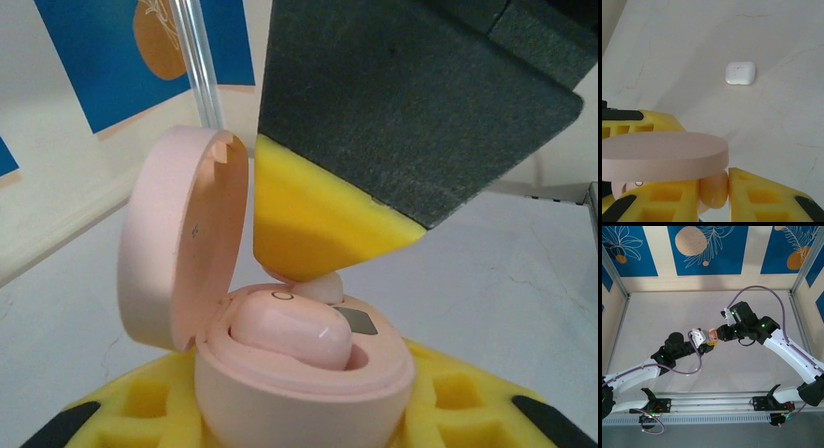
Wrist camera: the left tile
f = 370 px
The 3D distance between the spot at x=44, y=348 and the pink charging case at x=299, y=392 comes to 0.47 m.
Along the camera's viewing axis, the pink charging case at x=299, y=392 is 0.05 m out.
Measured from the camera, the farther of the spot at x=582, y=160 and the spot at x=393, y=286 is the spot at x=582, y=160.
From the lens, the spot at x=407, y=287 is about 0.43 m away.
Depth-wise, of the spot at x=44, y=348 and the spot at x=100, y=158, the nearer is the spot at x=44, y=348.
